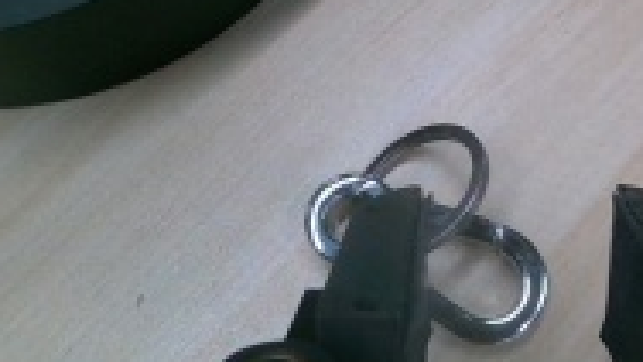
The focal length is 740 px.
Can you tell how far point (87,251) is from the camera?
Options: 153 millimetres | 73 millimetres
153 millimetres
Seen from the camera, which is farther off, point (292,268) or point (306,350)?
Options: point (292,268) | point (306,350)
point (292,268)
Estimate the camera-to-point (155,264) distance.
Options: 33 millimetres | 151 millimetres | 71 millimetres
151 millimetres
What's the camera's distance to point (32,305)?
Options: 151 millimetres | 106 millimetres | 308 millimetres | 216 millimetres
151 millimetres
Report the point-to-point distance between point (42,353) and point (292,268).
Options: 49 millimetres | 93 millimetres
49 millimetres
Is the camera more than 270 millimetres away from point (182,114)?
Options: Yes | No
No
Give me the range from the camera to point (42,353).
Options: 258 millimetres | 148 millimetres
148 millimetres
